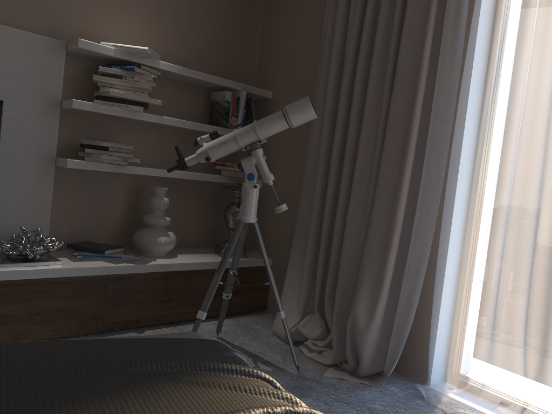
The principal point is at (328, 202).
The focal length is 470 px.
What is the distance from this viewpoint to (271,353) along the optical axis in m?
2.64

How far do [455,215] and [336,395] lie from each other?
103cm

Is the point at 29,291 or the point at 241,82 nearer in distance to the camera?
the point at 29,291

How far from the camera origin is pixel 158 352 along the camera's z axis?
97cm

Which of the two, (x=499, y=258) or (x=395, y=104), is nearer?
(x=499, y=258)

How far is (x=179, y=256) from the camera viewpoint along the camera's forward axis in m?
3.08

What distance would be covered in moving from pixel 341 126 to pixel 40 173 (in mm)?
1720

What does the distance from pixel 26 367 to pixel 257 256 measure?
2.63 metres

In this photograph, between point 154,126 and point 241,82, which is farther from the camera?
point 241,82

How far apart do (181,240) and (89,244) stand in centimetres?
68

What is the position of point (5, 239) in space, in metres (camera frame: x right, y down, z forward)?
(-1.70, 0.19, 2.50)

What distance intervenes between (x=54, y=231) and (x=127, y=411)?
8.12 ft

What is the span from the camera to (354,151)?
2.70 meters

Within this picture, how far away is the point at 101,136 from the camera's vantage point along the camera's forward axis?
115 inches

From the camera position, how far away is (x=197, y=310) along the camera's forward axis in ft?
9.88

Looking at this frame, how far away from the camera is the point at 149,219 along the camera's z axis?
2.93 m

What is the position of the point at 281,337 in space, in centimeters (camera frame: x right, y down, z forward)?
(-28, 81, 284)

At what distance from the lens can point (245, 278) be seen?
325 centimetres

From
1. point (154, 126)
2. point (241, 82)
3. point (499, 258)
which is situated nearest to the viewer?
point (499, 258)

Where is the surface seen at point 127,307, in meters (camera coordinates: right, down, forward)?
(-1.14, 0.60, 2.69)

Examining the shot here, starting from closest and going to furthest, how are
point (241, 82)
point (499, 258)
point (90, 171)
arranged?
point (499, 258) → point (90, 171) → point (241, 82)

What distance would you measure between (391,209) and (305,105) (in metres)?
0.68

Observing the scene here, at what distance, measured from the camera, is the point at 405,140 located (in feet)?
7.88
